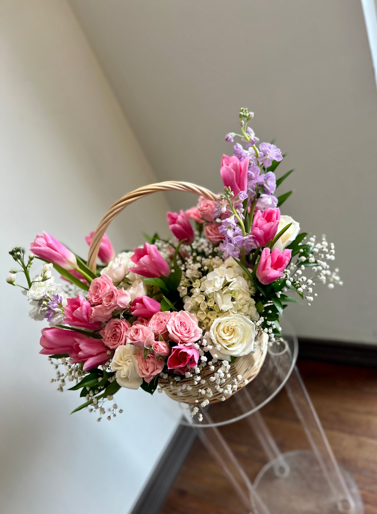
From the viewpoint of this photo, the basket handle is 67 cm away.
Relative to the camera, the wicker basket sits at a depth of 69 cm.
The camera sees the white rose at 232,336 at a depth of 62 cm.
Pixel 176,358 lies at roughly 61 cm from the camera.
The 3D distance between the white rose at 232,336 and the wicker basket at 241,363 comes to 9 cm.
